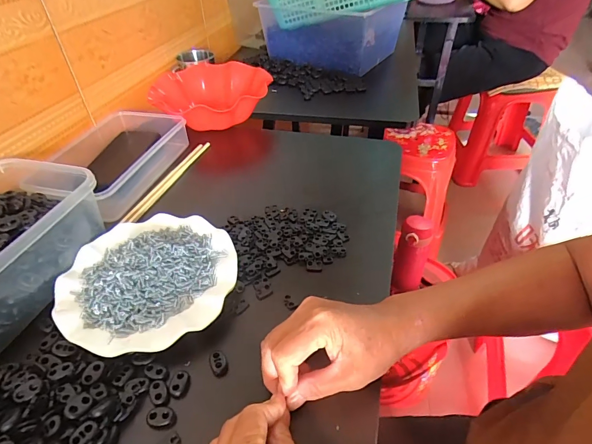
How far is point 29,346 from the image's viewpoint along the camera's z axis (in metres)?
0.348

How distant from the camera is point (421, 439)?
45.5 cm

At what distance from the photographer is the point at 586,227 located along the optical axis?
791 mm

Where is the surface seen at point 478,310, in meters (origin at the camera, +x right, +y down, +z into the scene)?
(0.160, 0.078, 0.326)

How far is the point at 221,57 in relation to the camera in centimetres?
109.6

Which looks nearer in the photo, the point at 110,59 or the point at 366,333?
the point at 366,333

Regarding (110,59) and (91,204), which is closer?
(91,204)

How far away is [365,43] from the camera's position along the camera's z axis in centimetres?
79.8

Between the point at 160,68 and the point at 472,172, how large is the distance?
1487mm

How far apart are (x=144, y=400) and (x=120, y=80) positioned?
579 mm

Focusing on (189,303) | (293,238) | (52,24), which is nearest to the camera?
(189,303)

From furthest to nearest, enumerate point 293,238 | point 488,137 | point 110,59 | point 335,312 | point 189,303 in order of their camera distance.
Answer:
1. point 488,137
2. point 110,59
3. point 293,238
4. point 189,303
5. point 335,312

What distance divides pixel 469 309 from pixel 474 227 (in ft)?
4.739

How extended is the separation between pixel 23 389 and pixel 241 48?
1.022 meters

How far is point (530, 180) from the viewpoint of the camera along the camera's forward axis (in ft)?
2.948

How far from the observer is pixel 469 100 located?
1859 mm

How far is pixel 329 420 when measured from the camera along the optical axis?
0.955 ft

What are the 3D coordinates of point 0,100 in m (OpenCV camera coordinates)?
(-0.383, -0.158, 0.462)

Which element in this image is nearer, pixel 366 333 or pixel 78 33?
pixel 366 333

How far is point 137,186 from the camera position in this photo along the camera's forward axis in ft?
1.907

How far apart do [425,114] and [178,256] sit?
4.678 ft

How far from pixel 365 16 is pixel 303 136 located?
0.956 ft

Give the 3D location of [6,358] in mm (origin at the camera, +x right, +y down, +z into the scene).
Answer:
(-274, 129, 338)
